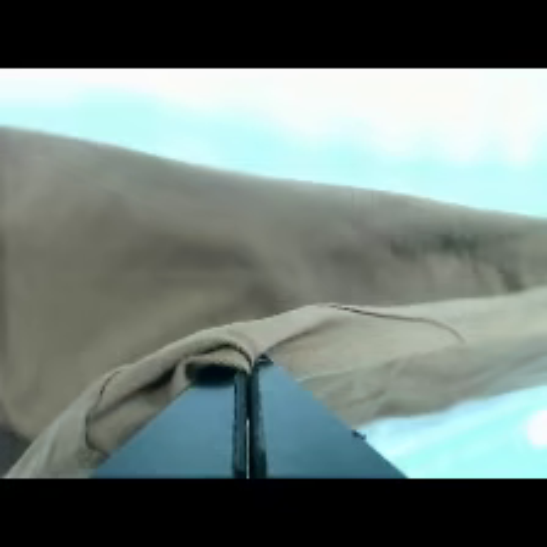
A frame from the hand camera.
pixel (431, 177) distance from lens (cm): 41.2
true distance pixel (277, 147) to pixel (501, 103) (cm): 22.1
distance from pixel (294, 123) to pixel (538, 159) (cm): 24.9
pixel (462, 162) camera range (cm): 43.0
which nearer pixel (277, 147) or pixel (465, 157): pixel (277, 147)
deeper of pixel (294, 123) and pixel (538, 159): pixel (538, 159)
